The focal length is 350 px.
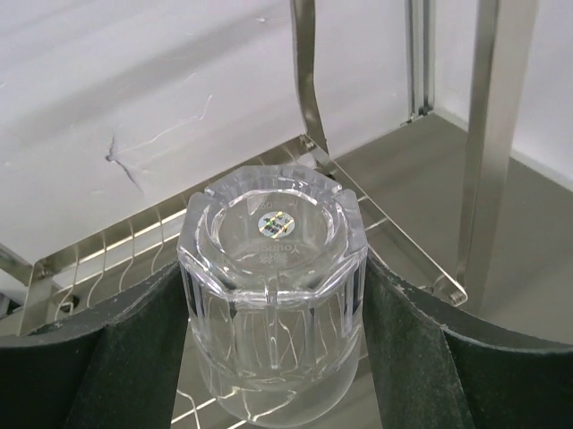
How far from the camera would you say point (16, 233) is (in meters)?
0.48

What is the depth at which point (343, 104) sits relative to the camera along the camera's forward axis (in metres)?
0.55

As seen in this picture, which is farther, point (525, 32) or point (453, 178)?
point (453, 178)

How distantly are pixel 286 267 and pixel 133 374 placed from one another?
0.05 metres

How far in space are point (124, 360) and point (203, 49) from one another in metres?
0.43

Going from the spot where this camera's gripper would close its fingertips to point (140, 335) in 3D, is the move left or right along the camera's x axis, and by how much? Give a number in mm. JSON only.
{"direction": "left", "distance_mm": 34}

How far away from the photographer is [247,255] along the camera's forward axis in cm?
11.9

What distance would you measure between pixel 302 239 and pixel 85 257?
41.1 cm

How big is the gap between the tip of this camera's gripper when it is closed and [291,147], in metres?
0.33

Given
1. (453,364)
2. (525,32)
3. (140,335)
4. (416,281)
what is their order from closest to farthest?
(453,364)
(140,335)
(525,32)
(416,281)

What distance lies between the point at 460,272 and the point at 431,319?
179 millimetres

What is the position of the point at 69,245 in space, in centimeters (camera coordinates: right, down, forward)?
(-26.7, 3.4, 42.7)

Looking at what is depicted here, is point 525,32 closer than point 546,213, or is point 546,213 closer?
point 525,32

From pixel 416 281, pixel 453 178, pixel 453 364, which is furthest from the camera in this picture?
pixel 453 178

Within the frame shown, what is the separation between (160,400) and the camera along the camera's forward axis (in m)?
0.11

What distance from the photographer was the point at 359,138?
59.5cm

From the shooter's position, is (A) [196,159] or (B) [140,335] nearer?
(B) [140,335]

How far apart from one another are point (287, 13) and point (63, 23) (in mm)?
257

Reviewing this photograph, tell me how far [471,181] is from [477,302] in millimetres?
127

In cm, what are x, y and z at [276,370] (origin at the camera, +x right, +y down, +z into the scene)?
(-0.4, 5.3, 12.2)

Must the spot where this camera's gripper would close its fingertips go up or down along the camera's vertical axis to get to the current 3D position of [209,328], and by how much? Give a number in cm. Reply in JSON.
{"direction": "down", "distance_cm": 1.8}

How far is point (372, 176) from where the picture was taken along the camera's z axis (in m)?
0.47

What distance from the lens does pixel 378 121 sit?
0.59m

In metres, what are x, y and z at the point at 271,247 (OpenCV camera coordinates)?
(-0.005, 0.010, 0.121)

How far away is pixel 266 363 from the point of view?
12.0 cm

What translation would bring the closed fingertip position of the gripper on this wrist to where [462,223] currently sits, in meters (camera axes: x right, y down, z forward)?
(0.110, -0.016, 0.061)

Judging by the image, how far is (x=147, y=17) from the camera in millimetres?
394
